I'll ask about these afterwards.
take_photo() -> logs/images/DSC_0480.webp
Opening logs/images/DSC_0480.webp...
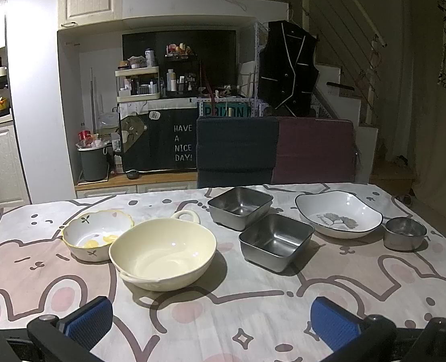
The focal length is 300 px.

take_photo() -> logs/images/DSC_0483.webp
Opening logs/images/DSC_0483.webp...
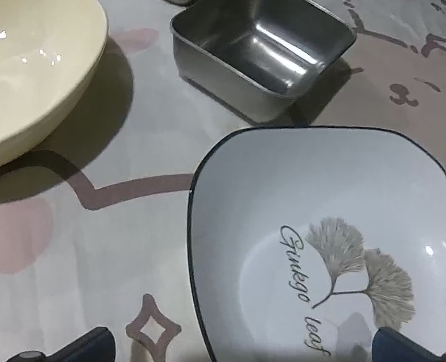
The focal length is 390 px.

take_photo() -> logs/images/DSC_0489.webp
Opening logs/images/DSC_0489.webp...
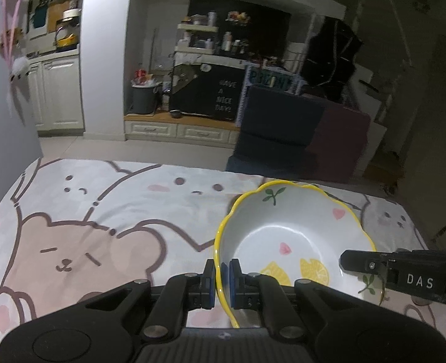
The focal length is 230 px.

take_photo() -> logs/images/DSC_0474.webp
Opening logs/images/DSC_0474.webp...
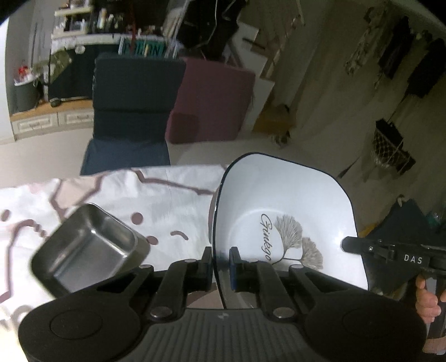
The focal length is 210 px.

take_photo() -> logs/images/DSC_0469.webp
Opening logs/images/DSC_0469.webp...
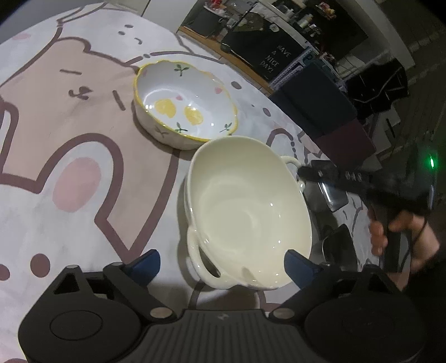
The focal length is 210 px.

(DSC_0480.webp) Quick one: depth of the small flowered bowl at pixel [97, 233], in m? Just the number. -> 0.60
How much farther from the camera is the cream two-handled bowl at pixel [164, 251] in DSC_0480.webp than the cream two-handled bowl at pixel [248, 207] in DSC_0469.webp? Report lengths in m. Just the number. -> 0.27
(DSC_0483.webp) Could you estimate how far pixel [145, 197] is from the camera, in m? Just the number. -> 0.23
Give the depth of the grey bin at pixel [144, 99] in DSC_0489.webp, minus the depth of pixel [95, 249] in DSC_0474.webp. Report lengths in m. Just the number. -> 1.63
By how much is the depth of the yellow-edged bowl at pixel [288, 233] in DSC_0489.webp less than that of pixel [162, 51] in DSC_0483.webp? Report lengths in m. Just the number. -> 0.10
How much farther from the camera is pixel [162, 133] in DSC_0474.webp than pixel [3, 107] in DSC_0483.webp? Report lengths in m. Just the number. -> 0.74
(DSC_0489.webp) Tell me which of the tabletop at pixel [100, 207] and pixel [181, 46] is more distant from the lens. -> pixel [181, 46]
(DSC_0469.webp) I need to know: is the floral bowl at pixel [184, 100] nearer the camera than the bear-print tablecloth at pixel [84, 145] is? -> No
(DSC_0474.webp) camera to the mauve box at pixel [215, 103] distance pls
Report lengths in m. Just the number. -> 1.67
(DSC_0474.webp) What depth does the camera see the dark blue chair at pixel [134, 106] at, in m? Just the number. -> 0.79
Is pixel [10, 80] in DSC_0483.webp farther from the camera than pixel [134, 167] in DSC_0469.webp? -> Yes
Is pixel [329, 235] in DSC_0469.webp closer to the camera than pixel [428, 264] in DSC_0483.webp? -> No
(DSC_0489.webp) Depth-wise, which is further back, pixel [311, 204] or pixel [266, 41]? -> pixel [266, 41]
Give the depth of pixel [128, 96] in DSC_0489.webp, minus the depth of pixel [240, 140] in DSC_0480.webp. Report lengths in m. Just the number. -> 0.48
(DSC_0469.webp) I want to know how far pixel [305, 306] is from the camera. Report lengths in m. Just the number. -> 0.06
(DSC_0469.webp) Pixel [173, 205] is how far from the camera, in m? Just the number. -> 0.22
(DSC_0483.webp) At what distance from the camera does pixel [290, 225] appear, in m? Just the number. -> 0.23
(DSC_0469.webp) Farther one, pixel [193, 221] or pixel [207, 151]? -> pixel [207, 151]
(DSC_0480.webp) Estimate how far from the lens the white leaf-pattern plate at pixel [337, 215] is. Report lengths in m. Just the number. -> 0.70
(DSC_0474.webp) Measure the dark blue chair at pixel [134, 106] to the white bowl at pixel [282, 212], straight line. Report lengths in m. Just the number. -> 0.86
